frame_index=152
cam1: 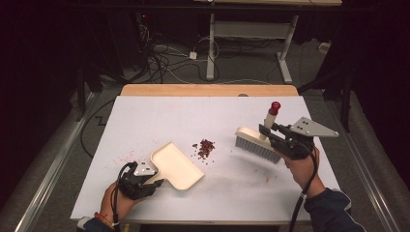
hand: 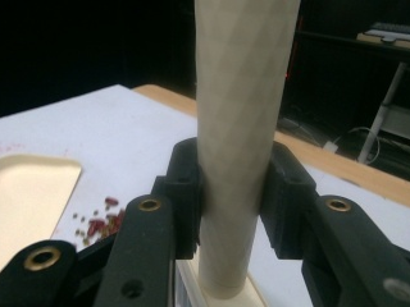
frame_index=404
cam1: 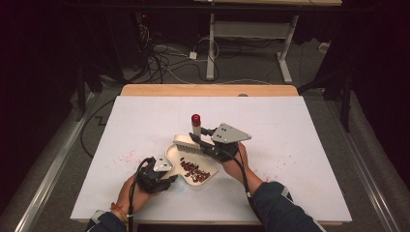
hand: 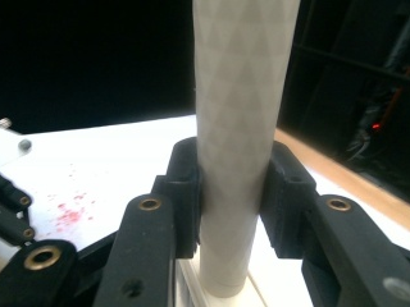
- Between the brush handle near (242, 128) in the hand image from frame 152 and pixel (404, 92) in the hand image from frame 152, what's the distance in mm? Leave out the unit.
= 1671
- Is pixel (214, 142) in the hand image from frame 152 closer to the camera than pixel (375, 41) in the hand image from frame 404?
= Yes
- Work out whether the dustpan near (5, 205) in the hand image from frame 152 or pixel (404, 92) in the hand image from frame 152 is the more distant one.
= pixel (404, 92) in the hand image from frame 152
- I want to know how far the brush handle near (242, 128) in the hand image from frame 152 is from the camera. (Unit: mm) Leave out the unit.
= 74
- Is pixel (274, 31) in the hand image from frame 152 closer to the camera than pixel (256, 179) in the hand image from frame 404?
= Yes
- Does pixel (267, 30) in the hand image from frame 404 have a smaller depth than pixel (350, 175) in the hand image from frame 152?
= Yes
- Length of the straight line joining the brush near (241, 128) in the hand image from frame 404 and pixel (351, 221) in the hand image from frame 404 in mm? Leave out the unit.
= 35
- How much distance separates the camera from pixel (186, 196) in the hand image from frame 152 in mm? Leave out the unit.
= 76
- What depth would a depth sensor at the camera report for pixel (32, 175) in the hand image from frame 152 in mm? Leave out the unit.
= 365
